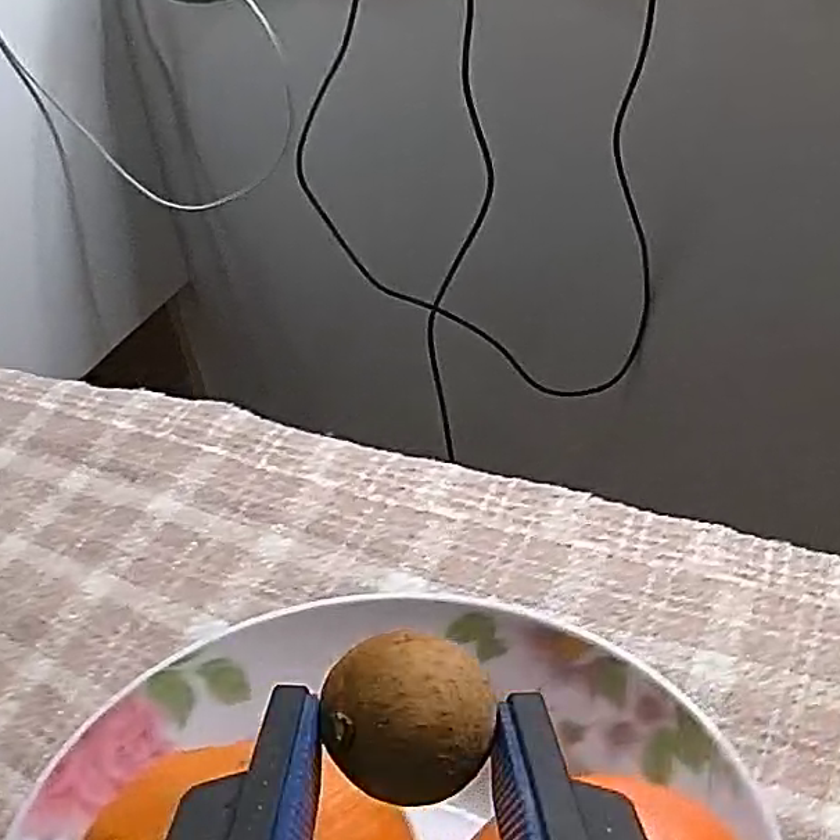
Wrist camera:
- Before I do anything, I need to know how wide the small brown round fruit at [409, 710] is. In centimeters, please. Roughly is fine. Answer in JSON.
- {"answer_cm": 2}
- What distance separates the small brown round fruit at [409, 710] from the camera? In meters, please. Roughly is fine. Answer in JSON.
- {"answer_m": 0.11}
